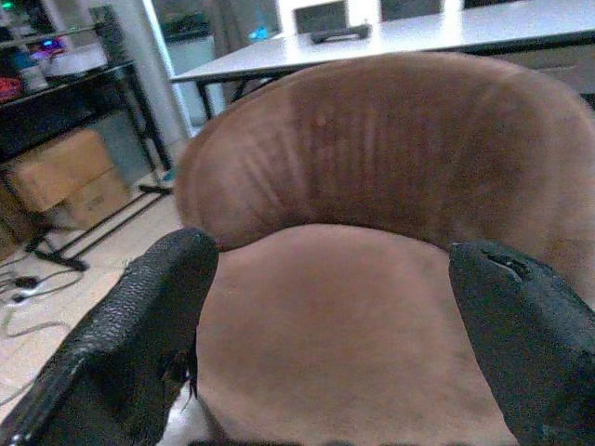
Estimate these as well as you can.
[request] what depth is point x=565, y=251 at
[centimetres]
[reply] Around 47.9 centimetres
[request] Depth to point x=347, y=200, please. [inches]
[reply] Around 33.9 inches
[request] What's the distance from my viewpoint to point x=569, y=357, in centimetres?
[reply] Around 6.0 centimetres
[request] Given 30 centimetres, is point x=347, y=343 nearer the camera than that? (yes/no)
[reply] No
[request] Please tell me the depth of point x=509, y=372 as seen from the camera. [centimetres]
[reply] Around 7.5 centimetres
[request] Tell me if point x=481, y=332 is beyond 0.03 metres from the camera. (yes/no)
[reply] Yes
